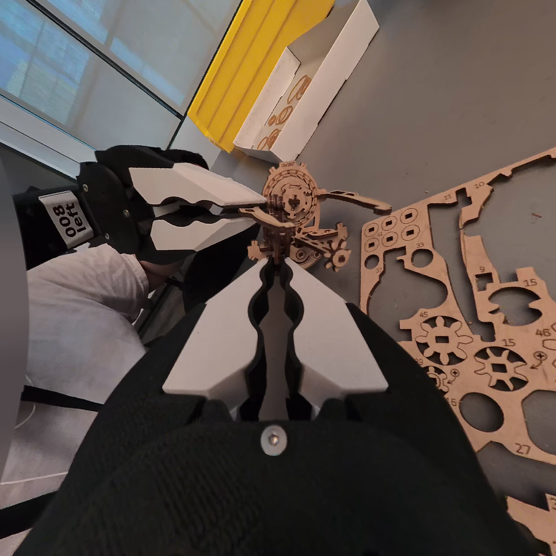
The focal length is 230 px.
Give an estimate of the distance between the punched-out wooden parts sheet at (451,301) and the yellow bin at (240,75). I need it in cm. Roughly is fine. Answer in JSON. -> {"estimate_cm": 44}
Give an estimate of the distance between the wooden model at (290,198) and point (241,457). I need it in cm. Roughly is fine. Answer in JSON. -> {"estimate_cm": 14}
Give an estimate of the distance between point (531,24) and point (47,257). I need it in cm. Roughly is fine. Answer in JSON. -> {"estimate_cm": 33}
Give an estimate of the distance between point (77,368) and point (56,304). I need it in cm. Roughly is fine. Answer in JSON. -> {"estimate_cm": 10}
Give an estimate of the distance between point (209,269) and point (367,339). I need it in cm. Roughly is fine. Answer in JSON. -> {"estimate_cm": 27}
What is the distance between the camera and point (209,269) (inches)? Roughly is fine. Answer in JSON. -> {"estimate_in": 12}
